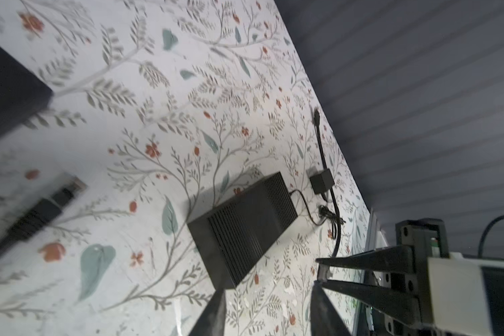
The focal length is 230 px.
In the photo, do the fingertips sit to the right or to the left of the switch?
Options: right | left
right

Moving the switch so it sits at the small black adapter: farther from the camera, or closer to the camera?
Options: farther | closer
farther

Getting the switch to the small black adapter means moving it which way on screen, right or left?
Options: right | left
right

